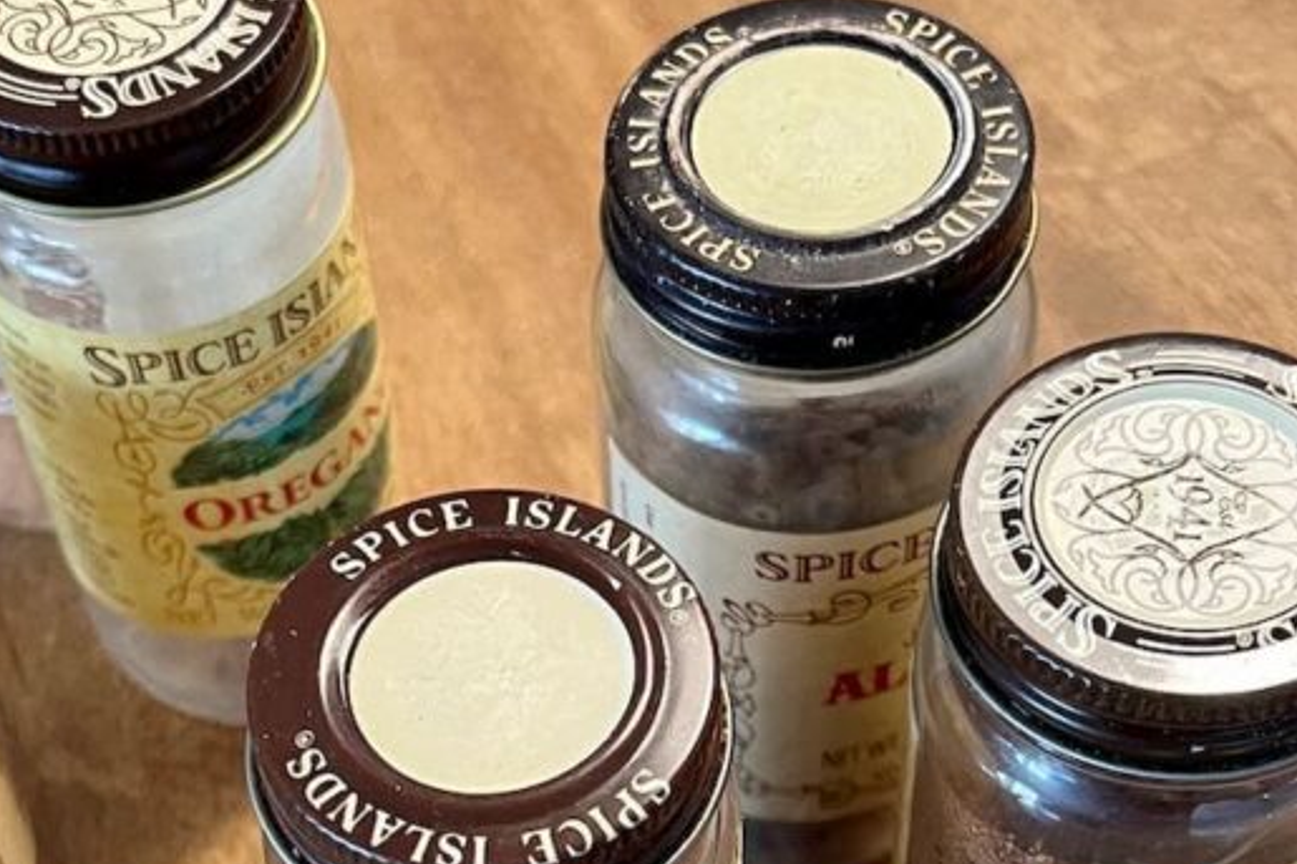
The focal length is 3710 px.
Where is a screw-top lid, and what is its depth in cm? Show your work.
Pixel: (487, 709)
Edge pixels: (250, 751), (713, 673)
Apparent size = sqrt((713 - 250)**2 + (751 - 673)**2) = 470 px
Actual size ~ 4.6 cm
Distance from the camera = focal length * actual size / apparent size = 3710 * 4.6 / 470 = 36.3 cm
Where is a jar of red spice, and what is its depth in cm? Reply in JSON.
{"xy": [1139, 749], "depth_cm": 35.8}
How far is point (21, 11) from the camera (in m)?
0.408
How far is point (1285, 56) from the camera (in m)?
0.533
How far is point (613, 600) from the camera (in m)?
0.372
